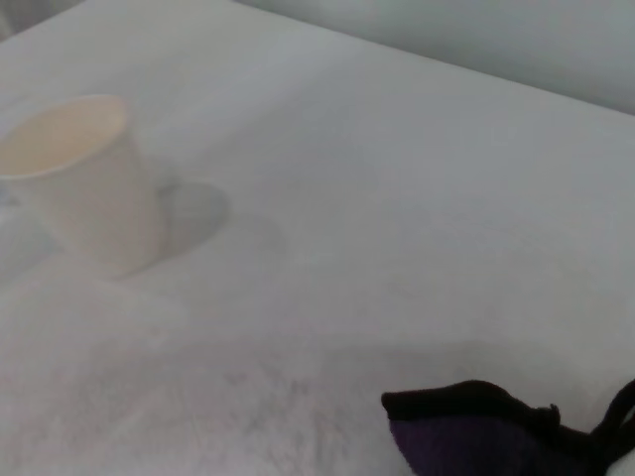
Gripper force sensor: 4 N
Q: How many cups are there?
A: One cup.
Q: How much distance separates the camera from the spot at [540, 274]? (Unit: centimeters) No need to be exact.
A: 30 centimetres
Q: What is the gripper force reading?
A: 4 N
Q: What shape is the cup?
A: It is a round, tapered cylinder, wider at the top than at the bottom.
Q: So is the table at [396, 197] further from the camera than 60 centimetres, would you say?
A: no
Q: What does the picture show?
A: A blurry view of a pale cup on a white surface, with part of a dark purple fabric item with black trim at the lower right.
